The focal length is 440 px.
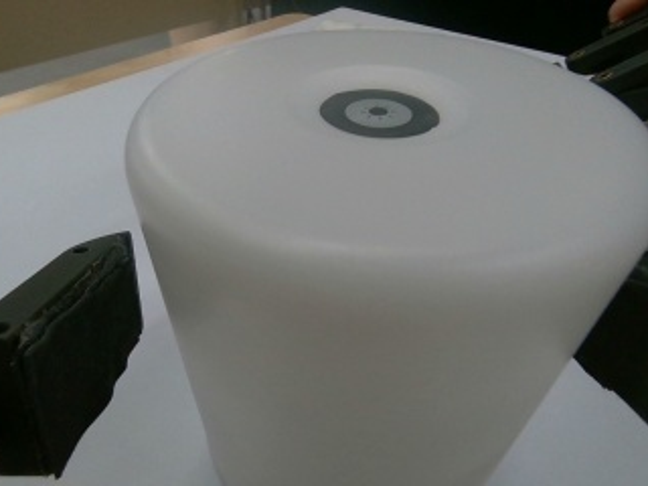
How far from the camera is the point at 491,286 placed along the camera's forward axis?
1.83 inches

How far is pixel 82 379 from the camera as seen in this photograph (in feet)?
0.238

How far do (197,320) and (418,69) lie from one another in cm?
5.7

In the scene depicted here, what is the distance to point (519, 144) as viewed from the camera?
0.061 metres

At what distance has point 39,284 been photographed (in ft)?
0.232

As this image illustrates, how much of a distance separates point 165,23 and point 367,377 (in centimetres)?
196.4

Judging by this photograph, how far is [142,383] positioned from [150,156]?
135 millimetres

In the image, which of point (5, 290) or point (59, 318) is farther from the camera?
point (5, 290)

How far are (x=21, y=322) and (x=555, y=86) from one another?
9.0 centimetres

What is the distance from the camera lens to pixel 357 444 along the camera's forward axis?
0.066 meters

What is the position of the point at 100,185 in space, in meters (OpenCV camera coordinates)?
(-0.137, -0.035, 0.262)

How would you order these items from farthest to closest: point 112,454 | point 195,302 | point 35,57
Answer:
1. point 35,57
2. point 112,454
3. point 195,302

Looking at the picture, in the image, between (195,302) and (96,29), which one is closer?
(195,302)

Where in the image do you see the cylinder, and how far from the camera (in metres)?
(399, 274), 0.046 metres

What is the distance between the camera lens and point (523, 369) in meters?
0.059

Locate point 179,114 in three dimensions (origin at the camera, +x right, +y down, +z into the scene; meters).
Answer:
(-0.022, -0.019, 0.065)

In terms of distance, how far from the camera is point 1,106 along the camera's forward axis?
0.386m

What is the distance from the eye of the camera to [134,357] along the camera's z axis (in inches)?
6.88
